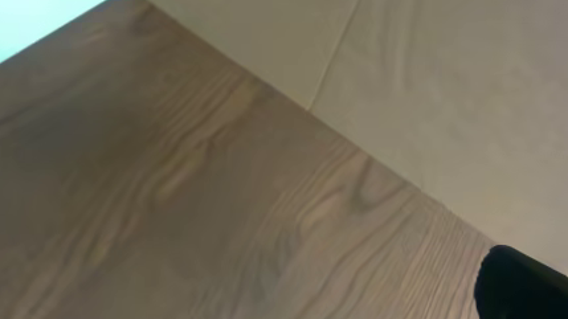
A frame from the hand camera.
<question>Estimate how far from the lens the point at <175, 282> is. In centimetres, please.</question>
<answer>52.5 cm</answer>
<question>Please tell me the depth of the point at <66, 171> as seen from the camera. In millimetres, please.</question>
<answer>560 mm</answer>
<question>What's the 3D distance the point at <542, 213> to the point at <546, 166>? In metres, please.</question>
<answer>0.080 m</answer>
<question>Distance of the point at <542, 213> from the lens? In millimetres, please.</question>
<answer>581 mm</answer>
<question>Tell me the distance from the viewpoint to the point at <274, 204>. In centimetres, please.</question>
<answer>60.9 cm</answer>
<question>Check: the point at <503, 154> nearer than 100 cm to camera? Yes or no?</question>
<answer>yes</answer>
